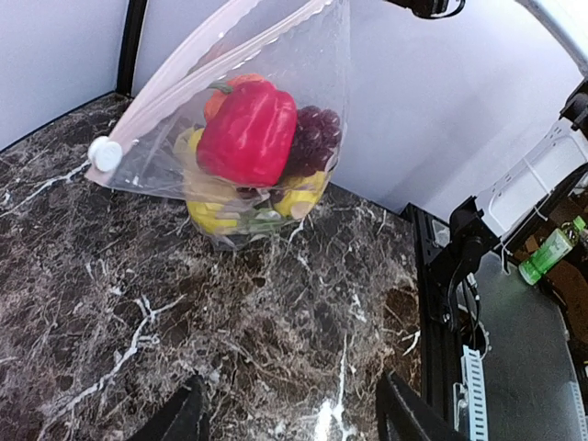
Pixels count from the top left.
[request] Tell me whether the spot at 405,270 is closer to the camera than the spot at 246,203. (yes/no)
[reply] No
[request] Would you say the spot at 38,82 is behind the spot at 220,188, depth-wise, from the camera's view? (yes/no)
[reply] Yes
[request] I want to know how far the spot at 39,118 is from the camera. Answer in millimetres. A rough figure will do.
[reply] 436
[request] Compute the depth of the spot at 38,255 in camera coordinates. Answer in millimetres. A rough figure will do.
[reply] 281
[request] Camera distance of the spot at 127,266 in millimetres? A rough figure will do.
[reply] 324
[request] What's the length of the vector from the spot at 38,82 to the spot at 220,188 in millimetres? A rough figure will do.
[reply] 454
